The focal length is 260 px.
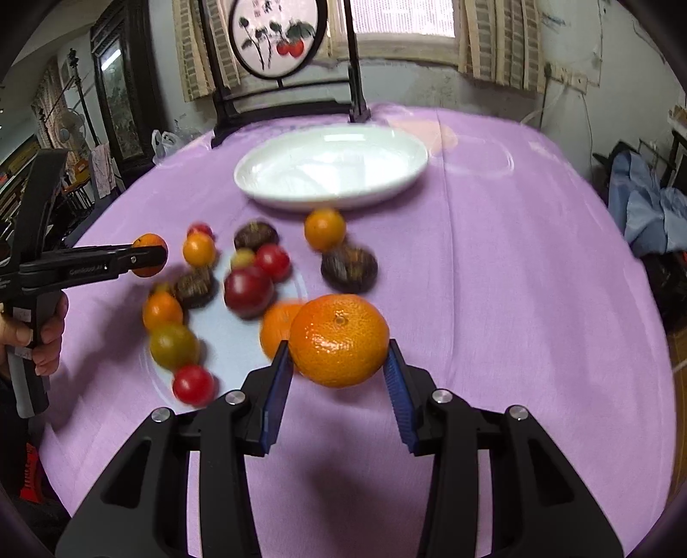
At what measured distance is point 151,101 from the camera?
97.9 cm

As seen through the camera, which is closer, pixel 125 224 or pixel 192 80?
pixel 125 224

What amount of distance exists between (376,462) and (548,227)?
284mm

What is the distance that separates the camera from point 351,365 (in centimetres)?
9.7

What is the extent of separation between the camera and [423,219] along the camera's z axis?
0.254 meters

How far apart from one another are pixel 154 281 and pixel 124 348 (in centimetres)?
8.4

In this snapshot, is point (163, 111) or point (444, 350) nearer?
point (444, 350)

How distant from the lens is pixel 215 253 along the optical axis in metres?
0.237

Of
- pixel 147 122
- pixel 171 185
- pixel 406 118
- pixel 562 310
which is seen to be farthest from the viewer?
pixel 147 122

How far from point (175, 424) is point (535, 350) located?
0.208 metres

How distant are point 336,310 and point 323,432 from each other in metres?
0.083

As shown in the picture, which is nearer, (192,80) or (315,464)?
(315,464)

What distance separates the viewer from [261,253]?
0.694ft

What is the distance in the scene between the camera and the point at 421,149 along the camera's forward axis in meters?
0.309

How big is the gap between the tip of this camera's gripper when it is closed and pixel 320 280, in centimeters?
9.5

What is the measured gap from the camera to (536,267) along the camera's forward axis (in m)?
0.193

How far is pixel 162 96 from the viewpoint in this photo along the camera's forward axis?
106.0 centimetres

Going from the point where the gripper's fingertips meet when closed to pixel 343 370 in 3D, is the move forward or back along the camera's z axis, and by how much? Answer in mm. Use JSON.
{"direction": "back", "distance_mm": 32}

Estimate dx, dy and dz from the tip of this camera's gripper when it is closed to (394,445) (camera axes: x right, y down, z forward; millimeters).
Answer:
(30, 57, -2)

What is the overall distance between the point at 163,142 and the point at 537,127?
5.506 feet

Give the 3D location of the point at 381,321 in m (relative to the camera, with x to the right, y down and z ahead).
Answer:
(0.017, 0.017, 0.109)

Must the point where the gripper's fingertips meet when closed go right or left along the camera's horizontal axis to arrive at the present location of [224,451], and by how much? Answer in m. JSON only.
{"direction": "left", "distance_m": 0.030}

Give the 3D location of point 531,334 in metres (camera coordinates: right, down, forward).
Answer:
(0.141, 0.040, 0.155)

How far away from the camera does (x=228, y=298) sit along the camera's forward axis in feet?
0.595

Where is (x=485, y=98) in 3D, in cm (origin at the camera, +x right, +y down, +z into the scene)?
(58.9, -73.8, 76.3)

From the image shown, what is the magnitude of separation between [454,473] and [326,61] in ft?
4.136

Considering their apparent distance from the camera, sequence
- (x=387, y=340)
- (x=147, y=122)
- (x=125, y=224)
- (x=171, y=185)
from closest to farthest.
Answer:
(x=387, y=340) → (x=125, y=224) → (x=171, y=185) → (x=147, y=122)
